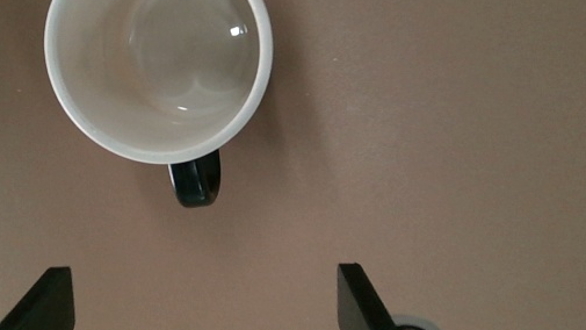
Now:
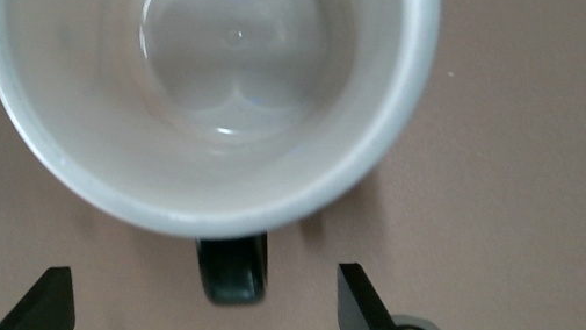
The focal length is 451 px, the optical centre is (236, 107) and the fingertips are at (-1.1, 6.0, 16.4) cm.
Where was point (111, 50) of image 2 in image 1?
[113, 66]
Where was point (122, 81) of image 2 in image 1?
[122, 84]
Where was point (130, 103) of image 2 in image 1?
[128, 98]
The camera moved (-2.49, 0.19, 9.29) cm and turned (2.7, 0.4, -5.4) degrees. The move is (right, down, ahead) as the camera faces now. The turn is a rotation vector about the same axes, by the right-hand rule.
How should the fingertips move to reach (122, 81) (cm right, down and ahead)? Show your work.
Match in image 1: (122, 84)
Lens distortion: small, but the parallax is too slight for a reliable depth
Depth ≈ 16.4 cm
Right of the camera = (x - centre x) × depth / focal length = (122 - 236) × 16.4 / 451 = -4.1 cm
Down from the camera = (y - centre y) × depth / focal length = (81 - 107) × 16.4 / 451 = -0.9 cm
From the fingertips = (right, down, depth) - fingertips = (-4.1, -0.9, 16.4) - (-1.1, 6.0, 16.4) = (-3.0, -6.9, 0.0) cm
Would closing now pinch that exact spot? no
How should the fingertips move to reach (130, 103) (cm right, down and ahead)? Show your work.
Match in image 1: (128, 98)
Lens distortion: small
Without the rotation = (128, 98) rotated by (-2.7, -0.4, 5.4) degrees = (125, 109)
Disparity in y = 109 - 103 = 6 px, too small to triangulate
Depth ≈ 16.0 cm
Right of the camera = (x - centre x) × depth / focal length = (130 - 236) × 16.0 / 451 = -3.8 cm
Down from the camera = (y - centre y) × depth / focal length = (103 - 107) × 16.0 / 451 = -0.1 cm
From the fingertips = (right, down, depth) - fingertips = (-3.8, -0.1, 16.0) - (-1.1, 6.0, 16.4) = (-2.7, -6.1, -0.4) cm
Would closing now pinch that exact spot? no
